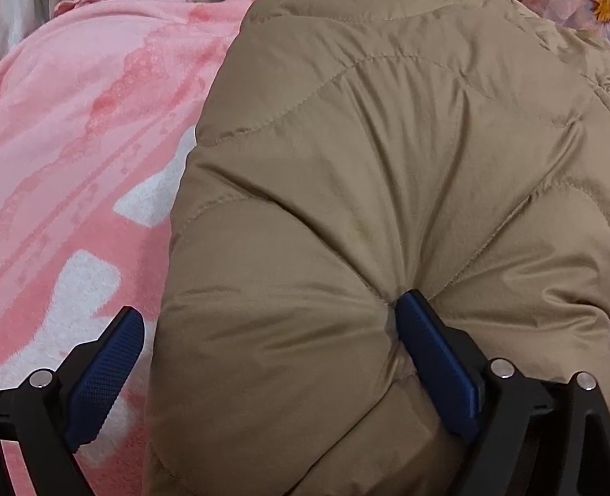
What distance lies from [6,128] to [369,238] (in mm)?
395

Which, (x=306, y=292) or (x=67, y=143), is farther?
(x=67, y=143)

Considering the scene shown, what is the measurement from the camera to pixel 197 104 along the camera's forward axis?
0.299 meters

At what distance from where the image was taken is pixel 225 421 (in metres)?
0.084

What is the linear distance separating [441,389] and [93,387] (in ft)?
0.302

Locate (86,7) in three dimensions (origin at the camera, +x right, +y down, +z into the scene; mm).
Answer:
(-312, -345, 324)

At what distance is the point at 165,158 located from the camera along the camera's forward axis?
23.9 centimetres

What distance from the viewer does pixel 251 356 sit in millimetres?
90

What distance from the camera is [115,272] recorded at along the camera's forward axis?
0.167m

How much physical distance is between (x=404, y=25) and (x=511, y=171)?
3.18 inches

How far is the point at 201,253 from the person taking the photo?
105 mm

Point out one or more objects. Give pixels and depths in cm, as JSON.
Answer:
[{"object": "pink blanket", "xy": [46, 182], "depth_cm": 22.5}, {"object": "tan quilted puffer jacket", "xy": [423, 193], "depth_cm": 11.0}]

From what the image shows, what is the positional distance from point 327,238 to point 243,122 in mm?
54

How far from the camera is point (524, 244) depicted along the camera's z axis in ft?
0.315

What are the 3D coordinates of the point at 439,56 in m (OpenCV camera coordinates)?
(0.057, -0.075, 0.114)

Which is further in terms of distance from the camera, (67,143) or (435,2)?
(67,143)

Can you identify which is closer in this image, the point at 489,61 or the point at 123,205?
the point at 489,61

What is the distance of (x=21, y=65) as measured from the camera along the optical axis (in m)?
0.277
